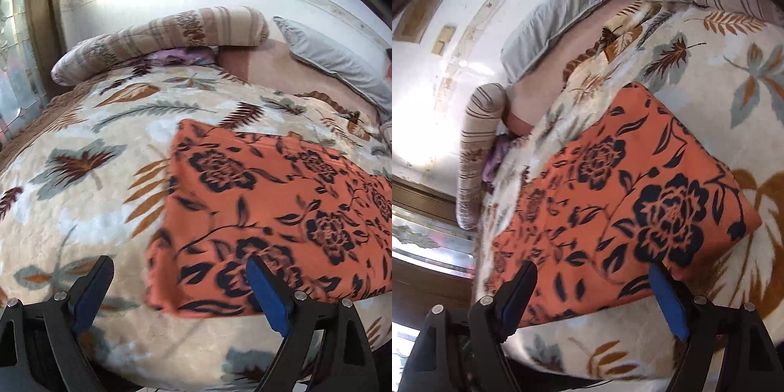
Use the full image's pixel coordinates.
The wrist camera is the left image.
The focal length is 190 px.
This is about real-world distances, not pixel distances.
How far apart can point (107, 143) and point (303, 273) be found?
32.1 centimetres

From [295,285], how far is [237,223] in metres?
0.081

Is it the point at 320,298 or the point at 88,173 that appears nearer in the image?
the point at 320,298

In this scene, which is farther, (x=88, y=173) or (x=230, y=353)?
(x=88, y=173)

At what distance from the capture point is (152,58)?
18.32 inches

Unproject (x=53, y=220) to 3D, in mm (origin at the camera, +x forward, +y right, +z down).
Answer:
(177, -174, 28)

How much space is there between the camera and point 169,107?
35.8 centimetres

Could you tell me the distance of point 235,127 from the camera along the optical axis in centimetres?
33.4

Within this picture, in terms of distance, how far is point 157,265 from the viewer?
13.4 centimetres

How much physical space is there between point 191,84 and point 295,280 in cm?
50.8

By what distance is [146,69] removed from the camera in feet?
1.641

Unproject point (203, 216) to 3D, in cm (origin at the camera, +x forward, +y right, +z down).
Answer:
(16.9, 0.7, 1.9)

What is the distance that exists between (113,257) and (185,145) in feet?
0.526

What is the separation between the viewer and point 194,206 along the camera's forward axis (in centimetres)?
17.2

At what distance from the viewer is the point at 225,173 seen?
21.1 centimetres

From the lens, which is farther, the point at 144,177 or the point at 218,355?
the point at 144,177

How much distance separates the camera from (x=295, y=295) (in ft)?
0.223
